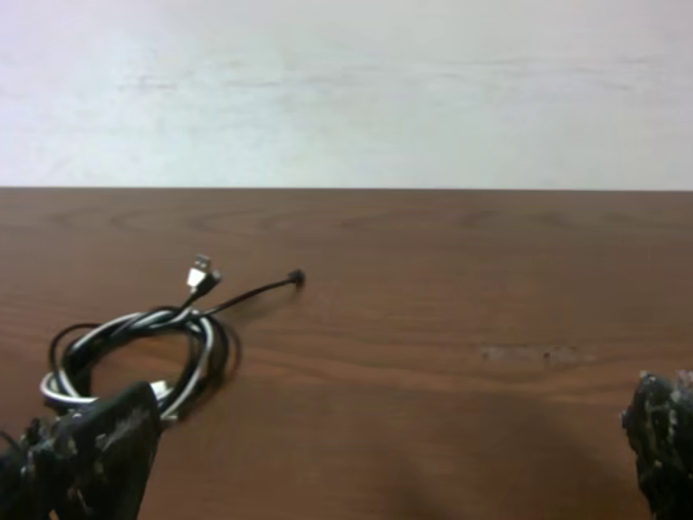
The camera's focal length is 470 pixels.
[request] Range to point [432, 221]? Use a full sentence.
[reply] The estimated depth of point [432, 221] from the camera is 52.7 centimetres.
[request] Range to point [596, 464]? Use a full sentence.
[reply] The estimated depth of point [596, 464] from the camera is 25.4 centimetres.
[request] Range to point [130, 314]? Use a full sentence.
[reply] The estimated depth of point [130, 314] from the camera is 43.6 centimetres.
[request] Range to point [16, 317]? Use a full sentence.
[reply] The estimated depth of point [16, 317] from the camera is 45.3 centimetres.
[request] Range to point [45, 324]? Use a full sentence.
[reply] The estimated depth of point [45, 324] from the camera is 43.6 centimetres.
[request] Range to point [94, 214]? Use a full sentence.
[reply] The estimated depth of point [94, 214] from the camera is 64.5 centimetres.
